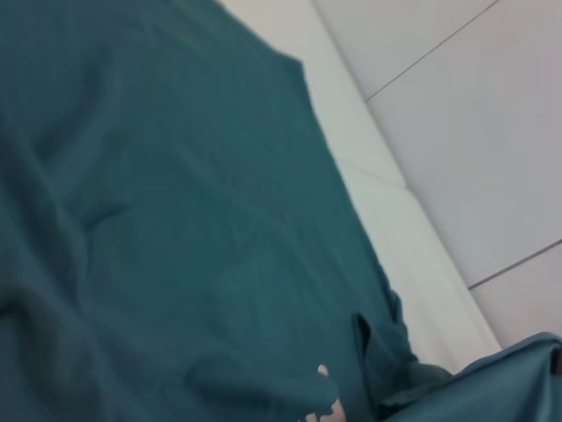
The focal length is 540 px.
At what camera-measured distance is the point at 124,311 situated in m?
0.28

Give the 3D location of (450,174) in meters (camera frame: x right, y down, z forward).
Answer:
(0.284, -0.061, 0.908)

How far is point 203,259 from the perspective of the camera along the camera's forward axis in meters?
0.36

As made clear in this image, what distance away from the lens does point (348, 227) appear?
585 mm

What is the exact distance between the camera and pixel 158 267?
12.80 inches

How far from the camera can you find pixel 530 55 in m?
0.86

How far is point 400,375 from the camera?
476mm

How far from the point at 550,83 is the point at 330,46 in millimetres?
392

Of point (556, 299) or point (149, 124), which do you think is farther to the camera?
point (556, 299)

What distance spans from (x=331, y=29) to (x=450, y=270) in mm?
532

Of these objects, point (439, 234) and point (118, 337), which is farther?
point (439, 234)

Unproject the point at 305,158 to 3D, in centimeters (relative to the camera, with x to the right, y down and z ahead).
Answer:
(2.7, -6.0, 60.7)

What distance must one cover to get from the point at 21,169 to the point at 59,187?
24mm

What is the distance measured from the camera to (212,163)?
44.6cm

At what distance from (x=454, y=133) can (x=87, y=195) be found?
2.398 feet

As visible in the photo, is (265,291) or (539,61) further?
(539,61)

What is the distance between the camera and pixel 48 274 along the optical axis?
0.855 feet
